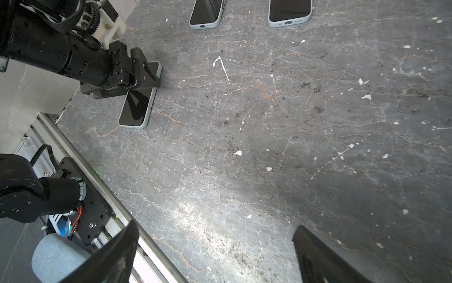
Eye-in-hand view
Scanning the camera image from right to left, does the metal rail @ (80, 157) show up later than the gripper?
Yes
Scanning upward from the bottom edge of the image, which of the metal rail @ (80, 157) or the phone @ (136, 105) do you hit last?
The phone
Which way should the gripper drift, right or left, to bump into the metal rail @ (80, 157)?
Left
